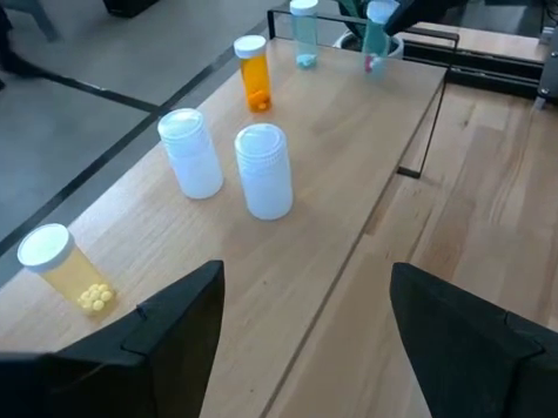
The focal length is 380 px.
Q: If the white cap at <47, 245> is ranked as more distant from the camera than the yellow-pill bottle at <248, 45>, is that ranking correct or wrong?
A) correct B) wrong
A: B) wrong
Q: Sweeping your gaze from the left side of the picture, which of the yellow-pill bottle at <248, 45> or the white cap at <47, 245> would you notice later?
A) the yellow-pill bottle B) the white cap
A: A) the yellow-pill bottle
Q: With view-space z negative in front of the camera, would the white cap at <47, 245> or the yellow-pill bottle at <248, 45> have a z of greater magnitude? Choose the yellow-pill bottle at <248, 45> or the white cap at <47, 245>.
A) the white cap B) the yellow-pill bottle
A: B) the yellow-pill bottle
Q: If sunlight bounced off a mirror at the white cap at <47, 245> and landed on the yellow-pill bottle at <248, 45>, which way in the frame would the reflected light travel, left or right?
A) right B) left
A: A) right
